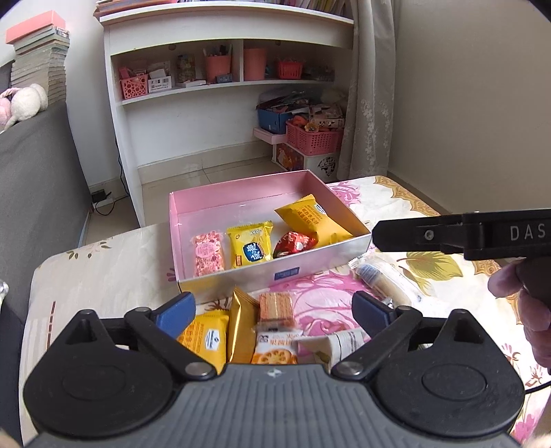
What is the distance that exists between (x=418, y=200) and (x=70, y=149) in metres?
1.15

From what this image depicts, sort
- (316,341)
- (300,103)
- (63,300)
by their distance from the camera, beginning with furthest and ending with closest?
(300,103)
(63,300)
(316,341)

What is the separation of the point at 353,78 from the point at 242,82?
0.44 metres

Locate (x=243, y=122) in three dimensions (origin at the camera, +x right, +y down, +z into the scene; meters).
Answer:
(-0.149, -0.567, 1.216)

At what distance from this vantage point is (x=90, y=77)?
0.69 m

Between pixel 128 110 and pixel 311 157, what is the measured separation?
831mm

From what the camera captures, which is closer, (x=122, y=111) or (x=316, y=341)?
(x=316, y=341)

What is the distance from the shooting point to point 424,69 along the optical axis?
0.72 meters

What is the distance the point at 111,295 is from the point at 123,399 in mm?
305

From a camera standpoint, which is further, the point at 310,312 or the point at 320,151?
the point at 320,151

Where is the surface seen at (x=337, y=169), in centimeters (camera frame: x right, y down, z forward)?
(30.1, -30.8, 115.8)

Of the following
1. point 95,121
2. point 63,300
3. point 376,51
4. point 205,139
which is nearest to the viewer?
point 63,300

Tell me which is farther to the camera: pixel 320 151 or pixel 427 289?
pixel 320 151

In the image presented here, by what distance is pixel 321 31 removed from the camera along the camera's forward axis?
0.68m

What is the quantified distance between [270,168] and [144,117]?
2.217 feet

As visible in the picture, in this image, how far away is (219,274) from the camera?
0.27 meters

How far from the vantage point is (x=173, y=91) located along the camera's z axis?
0.81m

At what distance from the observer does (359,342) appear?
0.686 ft

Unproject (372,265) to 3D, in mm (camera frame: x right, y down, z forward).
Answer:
(128, 40, 315)

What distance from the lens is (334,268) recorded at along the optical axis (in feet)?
1.11

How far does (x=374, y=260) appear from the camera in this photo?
327 millimetres

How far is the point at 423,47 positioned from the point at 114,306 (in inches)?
48.03

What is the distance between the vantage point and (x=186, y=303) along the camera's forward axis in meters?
0.13
